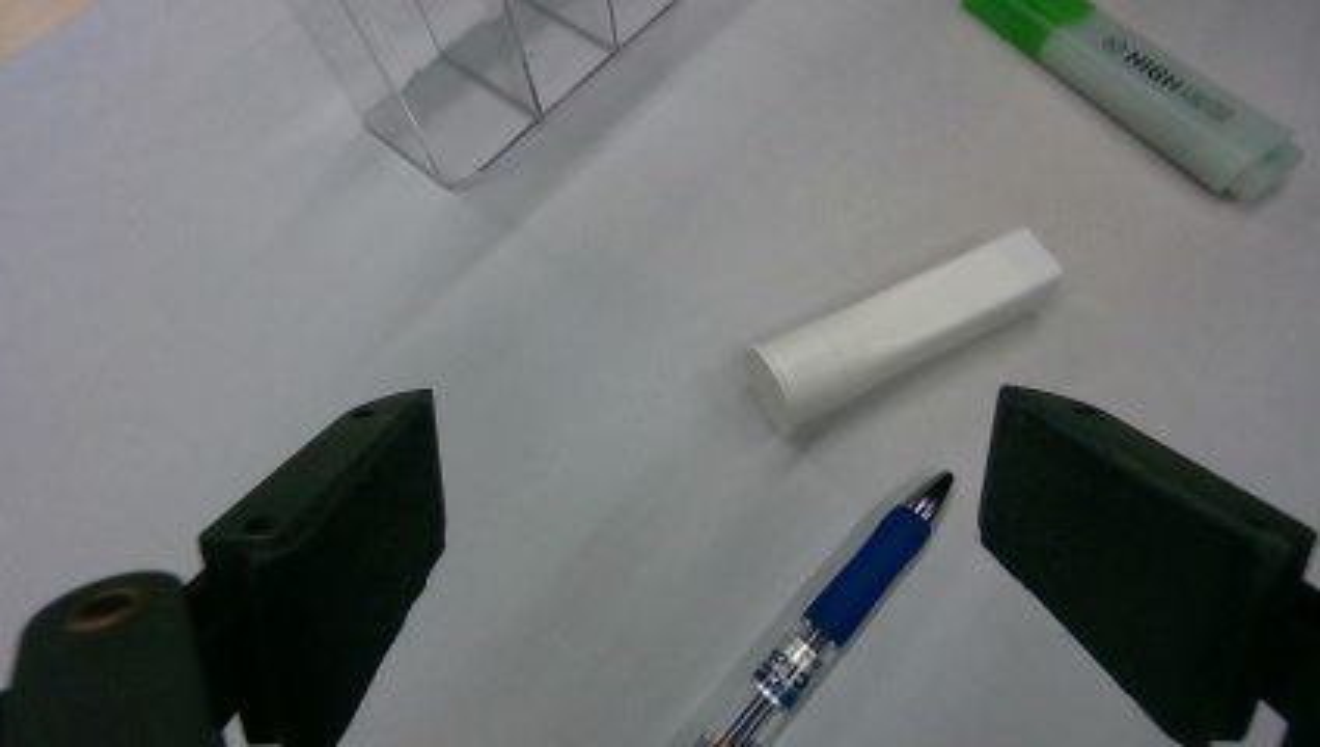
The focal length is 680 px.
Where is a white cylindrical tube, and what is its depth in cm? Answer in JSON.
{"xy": [851, 350], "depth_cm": 17.8}
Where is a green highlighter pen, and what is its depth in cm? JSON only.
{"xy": [1231, 147], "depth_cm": 20.2}
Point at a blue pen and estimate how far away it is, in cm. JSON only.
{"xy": [789, 673], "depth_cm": 15.9}
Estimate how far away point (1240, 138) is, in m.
0.203
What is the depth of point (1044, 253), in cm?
18.7
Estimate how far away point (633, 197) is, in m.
0.232
